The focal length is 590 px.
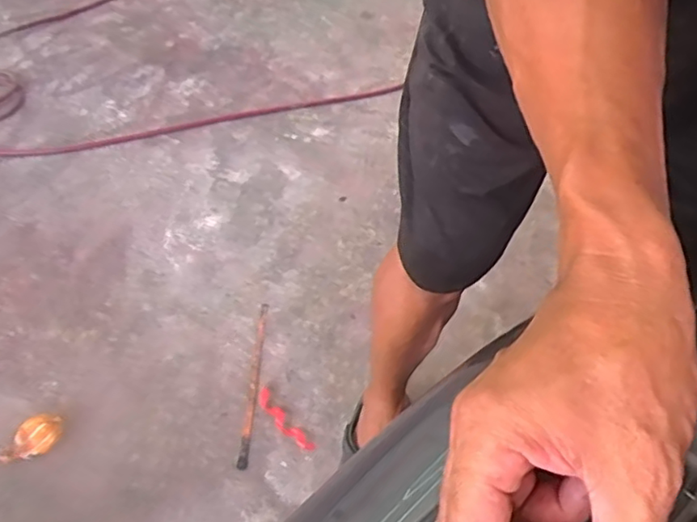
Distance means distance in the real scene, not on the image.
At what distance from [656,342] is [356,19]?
1784 millimetres

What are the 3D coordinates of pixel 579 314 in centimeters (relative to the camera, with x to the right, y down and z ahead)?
(8.9, 2.1, 22.6)

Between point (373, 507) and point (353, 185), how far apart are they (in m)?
0.98

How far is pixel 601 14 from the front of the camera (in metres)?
0.26

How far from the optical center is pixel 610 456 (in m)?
0.21

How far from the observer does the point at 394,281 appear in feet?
2.17

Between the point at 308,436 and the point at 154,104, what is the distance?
1057mm

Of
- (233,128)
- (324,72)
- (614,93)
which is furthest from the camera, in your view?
(324,72)

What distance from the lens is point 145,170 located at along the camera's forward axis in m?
1.42

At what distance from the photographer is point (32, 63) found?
71.14 inches

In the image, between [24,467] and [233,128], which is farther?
[233,128]

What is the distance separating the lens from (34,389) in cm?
106.2

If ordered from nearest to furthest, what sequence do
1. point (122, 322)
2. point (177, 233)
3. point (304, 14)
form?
point (122, 322) → point (177, 233) → point (304, 14)

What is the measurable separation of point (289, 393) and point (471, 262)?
570 millimetres

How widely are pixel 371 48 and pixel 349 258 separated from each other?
77.9cm

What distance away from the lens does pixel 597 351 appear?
21.4 cm

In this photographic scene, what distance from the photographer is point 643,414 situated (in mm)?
205

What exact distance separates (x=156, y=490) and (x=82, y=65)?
1344 mm

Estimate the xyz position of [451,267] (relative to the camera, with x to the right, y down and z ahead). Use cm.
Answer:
(9.7, 0.6, 55.4)

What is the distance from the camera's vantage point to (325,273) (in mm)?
1207

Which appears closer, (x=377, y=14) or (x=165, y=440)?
(x=165, y=440)

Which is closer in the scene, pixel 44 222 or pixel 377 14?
pixel 44 222

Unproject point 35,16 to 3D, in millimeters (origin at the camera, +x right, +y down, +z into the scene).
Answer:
(-1058, -826, 1979)
